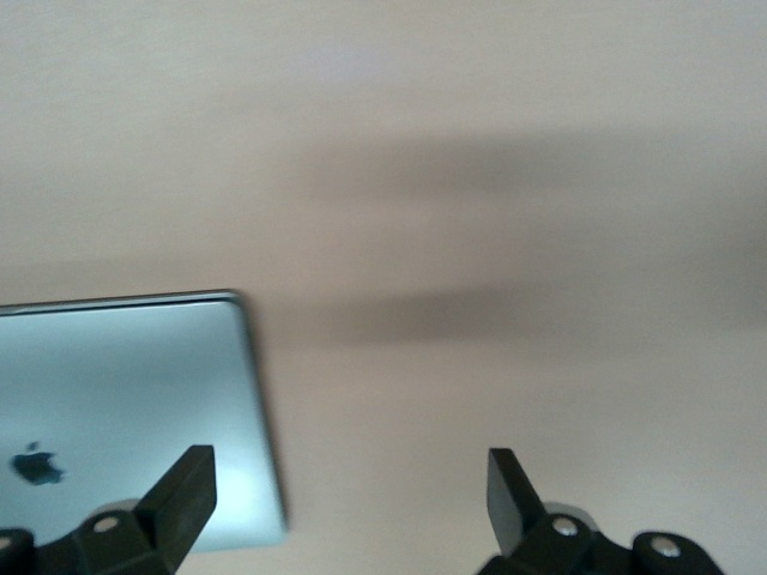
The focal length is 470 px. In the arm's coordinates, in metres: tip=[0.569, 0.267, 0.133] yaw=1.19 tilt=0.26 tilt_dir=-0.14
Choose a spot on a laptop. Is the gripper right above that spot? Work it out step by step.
Laptop: at (115, 383)
Spot straight below the gripper: (352, 304)
Error right in the image ≈ -0.151 m
Error up in the image ≈ -0.043 m
Image right, in the arm's axes = (cos(yaw), sin(yaw)) = (cos(1.19), sin(1.19)) = (0.372, 0.928)
Image up, in the arm's axes = (-sin(yaw), cos(yaw)) = (-0.928, 0.372)
Move = error right × image right + error up × image up = -0.151 × (0.372, 0.928) + (-0.043) × (-0.928, 0.372) = (-0.016, -0.156) m
Goal = tip + move = (0.569, 0.267) + (-0.016, -0.156) = (0.553, 0.111) m
Length of the move = √((-0.016)² + (-0.156)²) = 0.157 m
Lined up (within 0.02 m)? 0.157 ≥ 0.02, so no
